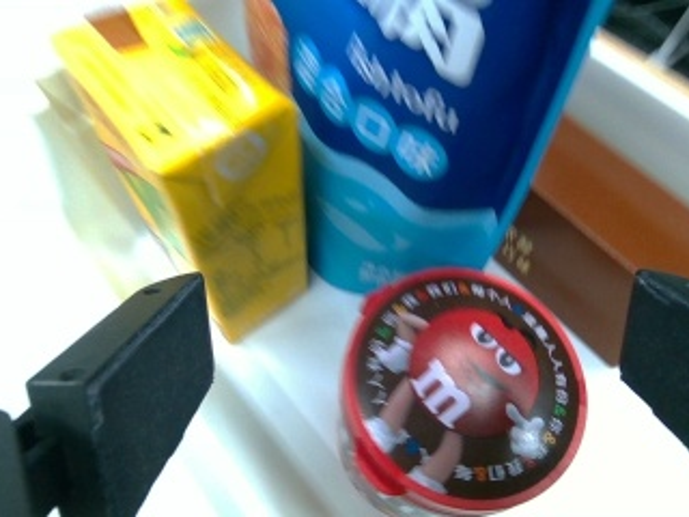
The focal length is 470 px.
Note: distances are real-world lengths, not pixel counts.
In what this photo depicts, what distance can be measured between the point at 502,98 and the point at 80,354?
9.9 cm

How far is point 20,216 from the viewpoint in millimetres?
237

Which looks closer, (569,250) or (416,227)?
(416,227)

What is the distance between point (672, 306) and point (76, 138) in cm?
18.9

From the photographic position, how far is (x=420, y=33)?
0.355ft

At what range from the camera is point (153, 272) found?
0.222 metres

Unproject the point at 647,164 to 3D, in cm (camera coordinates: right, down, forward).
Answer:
(13.4, -4.1, 19.7)

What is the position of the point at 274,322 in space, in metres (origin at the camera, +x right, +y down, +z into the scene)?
(-0.031, 0.029, 0.213)

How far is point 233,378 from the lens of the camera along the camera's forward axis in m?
0.199

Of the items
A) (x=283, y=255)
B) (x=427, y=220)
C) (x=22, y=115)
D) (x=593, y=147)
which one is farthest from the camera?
(x=22, y=115)

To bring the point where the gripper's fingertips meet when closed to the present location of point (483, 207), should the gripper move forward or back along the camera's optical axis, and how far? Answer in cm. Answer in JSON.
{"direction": "forward", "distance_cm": 2.8}

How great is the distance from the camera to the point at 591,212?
18.1 cm

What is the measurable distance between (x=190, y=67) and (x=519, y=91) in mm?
89

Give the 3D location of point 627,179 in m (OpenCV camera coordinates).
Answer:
(0.122, -0.034, 0.193)

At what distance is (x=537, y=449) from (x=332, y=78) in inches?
4.62

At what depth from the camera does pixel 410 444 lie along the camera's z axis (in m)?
0.120

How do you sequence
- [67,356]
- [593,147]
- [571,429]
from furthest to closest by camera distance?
[593,147] → [571,429] → [67,356]

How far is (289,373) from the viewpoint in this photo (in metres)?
0.201

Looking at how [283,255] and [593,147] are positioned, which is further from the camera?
[593,147]

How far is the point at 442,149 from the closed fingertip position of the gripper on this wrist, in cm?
4.0

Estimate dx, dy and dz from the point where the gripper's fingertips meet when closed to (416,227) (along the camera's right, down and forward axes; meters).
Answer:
(0.008, -0.017, 0.043)

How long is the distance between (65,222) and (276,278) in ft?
0.402

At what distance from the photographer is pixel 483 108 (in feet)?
0.366

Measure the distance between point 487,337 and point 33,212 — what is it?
0.226 meters

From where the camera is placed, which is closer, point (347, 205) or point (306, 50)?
point (306, 50)

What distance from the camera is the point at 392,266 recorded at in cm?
18.2

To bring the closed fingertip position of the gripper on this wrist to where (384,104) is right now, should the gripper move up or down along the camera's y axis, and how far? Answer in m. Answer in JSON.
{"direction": "up", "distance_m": 0.049}
